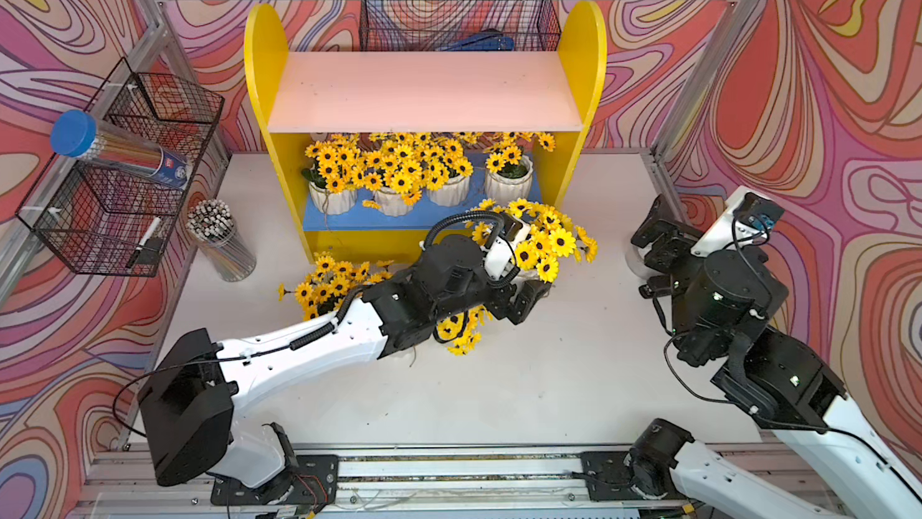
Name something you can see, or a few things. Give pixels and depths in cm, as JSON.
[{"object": "blue capped pencil tube", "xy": [76, 133], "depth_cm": 63.4}, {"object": "clear cup of pencils", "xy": [212, 224], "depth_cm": 84.9}, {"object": "blue object in rear basket", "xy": [490, 40], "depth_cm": 90.4}]
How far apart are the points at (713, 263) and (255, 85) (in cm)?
60.0
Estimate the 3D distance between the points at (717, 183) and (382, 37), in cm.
82.3
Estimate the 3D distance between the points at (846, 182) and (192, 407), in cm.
94.6
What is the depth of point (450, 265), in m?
0.54
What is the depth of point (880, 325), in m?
0.66
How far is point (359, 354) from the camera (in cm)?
51.5
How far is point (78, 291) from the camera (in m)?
0.75
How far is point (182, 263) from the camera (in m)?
1.05
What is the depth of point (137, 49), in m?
0.88
